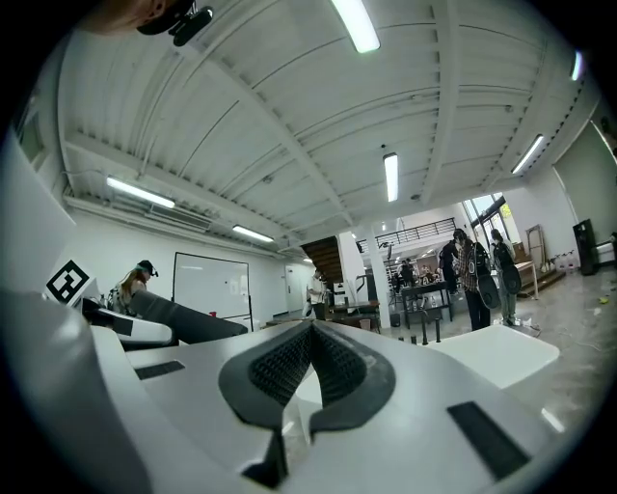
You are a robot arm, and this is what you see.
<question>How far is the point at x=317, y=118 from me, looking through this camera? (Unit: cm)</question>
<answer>134</answer>
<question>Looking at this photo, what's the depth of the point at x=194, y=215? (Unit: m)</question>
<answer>2.51</answer>
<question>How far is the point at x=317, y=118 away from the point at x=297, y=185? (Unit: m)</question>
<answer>1.24</answer>
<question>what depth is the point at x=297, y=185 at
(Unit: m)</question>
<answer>2.48</answer>
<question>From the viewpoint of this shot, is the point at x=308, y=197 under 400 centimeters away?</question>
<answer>yes</answer>
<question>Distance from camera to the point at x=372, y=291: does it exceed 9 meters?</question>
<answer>no</answer>
